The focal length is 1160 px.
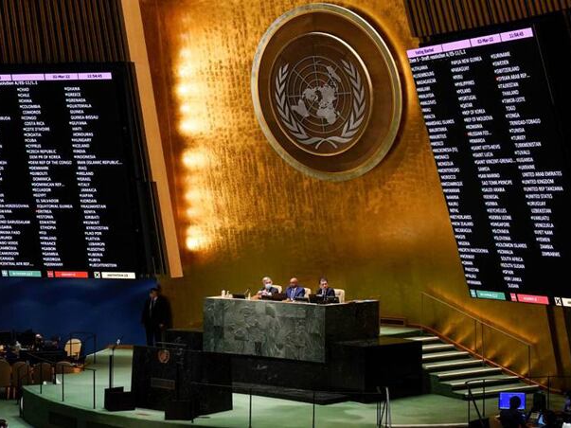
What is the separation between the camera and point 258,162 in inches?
866

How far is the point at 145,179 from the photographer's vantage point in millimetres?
19998

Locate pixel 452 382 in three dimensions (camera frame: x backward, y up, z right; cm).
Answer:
(-1853, -270, 267)

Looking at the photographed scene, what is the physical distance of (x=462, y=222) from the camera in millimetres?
16815

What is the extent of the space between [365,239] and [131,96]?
491 cm

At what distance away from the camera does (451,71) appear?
15967 mm

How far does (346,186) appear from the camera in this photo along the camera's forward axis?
68.9 ft

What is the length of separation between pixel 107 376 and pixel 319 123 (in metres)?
6.03

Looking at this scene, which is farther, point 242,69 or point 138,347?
point 242,69

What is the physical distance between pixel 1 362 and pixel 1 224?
2475 millimetres

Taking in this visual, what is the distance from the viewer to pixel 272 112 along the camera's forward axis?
2161cm

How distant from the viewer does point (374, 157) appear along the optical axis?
20.4 meters

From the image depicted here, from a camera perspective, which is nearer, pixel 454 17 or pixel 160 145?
pixel 454 17

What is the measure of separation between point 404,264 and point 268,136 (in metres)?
3.60

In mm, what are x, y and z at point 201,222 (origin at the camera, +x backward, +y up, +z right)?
(-23224, -180, -1690)

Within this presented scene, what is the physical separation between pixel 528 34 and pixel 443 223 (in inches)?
218

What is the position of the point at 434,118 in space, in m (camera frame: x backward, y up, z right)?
(-16.59, 1.37, 2.13)

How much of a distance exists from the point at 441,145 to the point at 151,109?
588cm

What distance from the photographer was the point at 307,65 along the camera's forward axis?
20966 millimetres

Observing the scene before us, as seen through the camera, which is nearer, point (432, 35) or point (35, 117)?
point (432, 35)

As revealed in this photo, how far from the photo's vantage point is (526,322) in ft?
61.8
